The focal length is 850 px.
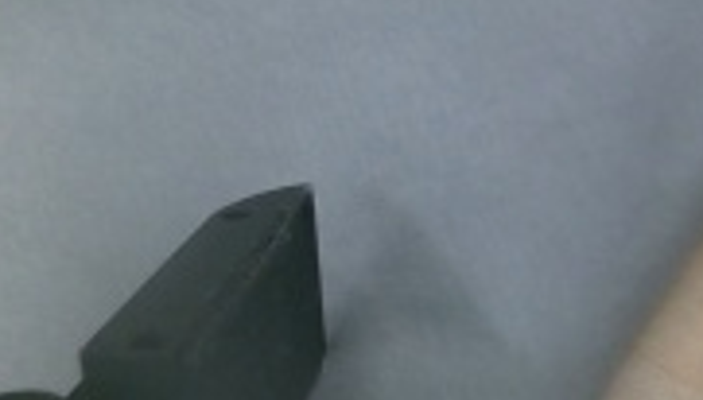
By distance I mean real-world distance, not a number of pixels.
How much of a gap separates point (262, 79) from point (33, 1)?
1.57 inches

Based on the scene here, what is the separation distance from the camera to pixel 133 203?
4.76 inches

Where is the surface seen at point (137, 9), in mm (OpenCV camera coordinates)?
(-31, -29, 137)

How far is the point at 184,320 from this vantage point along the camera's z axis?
69 millimetres

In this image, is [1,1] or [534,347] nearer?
[534,347]

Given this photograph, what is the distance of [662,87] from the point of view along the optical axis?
111 millimetres

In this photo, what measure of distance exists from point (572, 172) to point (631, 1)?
2.9 centimetres

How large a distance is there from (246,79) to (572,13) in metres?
0.05

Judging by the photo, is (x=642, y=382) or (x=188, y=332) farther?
(x=642, y=382)

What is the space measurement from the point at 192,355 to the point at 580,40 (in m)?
0.07

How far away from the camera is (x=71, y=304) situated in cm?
11.5

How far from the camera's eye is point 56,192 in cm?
12.4

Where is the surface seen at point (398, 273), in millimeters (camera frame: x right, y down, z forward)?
(6, 10, 111)

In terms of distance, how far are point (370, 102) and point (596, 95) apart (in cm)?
3.1

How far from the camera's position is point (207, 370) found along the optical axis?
0.07 metres

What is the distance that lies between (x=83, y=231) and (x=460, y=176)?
5.0cm

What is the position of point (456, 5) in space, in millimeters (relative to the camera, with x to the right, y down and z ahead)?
(16, -29, 125)

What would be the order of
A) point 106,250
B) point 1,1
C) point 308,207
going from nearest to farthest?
point 308,207, point 106,250, point 1,1

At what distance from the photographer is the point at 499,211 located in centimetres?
10.9

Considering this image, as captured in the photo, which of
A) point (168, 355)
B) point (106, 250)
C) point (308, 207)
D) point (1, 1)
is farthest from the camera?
point (1, 1)

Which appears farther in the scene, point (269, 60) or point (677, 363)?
point (269, 60)

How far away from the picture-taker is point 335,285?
10.9cm

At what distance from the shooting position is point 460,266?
109mm
